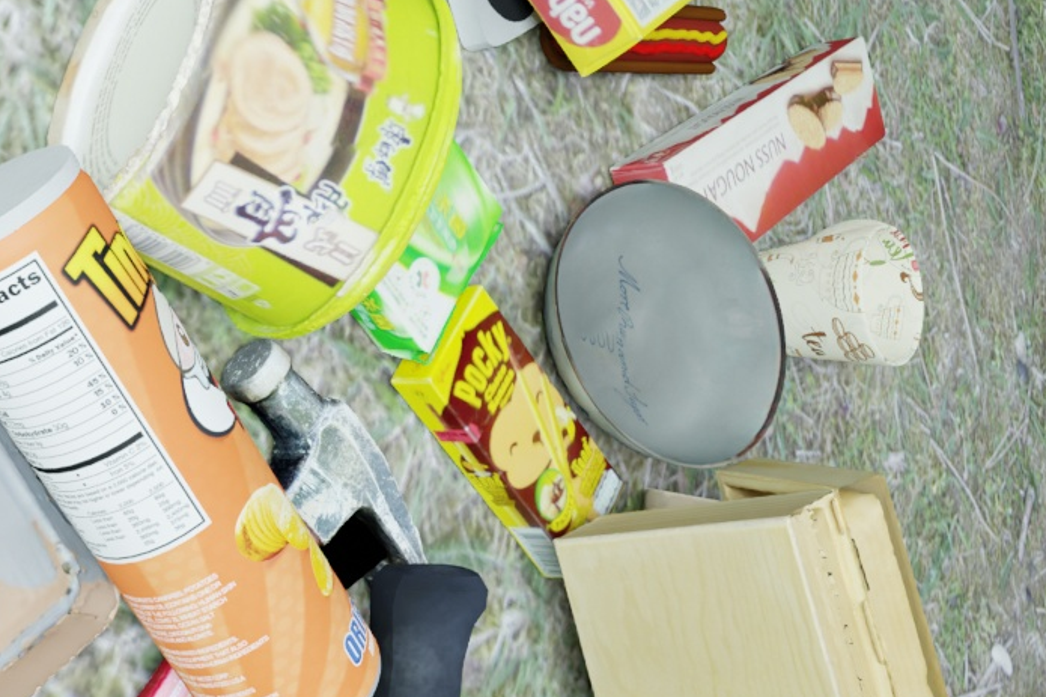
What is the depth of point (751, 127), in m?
0.827
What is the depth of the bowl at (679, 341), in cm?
71.0
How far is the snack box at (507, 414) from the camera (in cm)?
66.4
